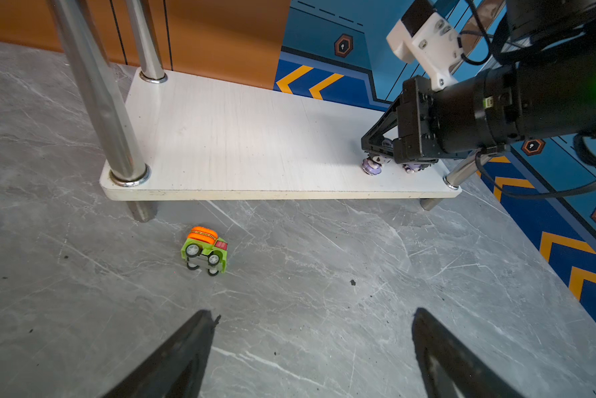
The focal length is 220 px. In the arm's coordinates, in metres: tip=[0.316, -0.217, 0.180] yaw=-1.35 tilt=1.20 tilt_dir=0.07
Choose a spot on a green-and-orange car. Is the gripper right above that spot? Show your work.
Green-and-orange car: at (205, 250)
Going straight down, the gripper lands at: (248, 366)
Offset right in the picture ≈ -0.062 m
Offset up in the picture ≈ 0.088 m
Picture right, in the arm's axes = (cos(yaw), sin(yaw)) = (cos(-1.35), sin(-1.35)) = (0.219, -0.976)
Picture up, in the arm's axes = (-sin(yaw), cos(yaw)) = (0.976, 0.219)
Move = offset right · picture right + offset up · picture up = -0.062 · (0.219, -0.976) + 0.088 · (0.976, 0.219) = (0.072, 0.080) m
Target = tip + move = (0.316, -0.217) + (0.072, 0.080) = (0.388, -0.137) m
Length of the move = √(0.072² + 0.080²) = 0.108 m
Lined up (within 0.02 m)? 0.108 ≥ 0.02, so no
